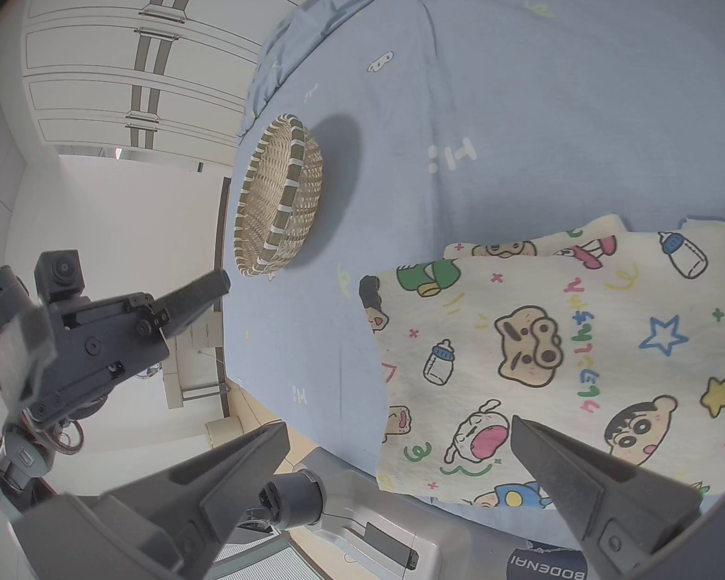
spatial distance the surface at 442,484 to the surface at 352,491: 8.1 inches
lens-to-surface at 252,414 distance: 82.2 inches
the surface at 352,491-to-surface at 296,314 depth gap: 5.4 inches
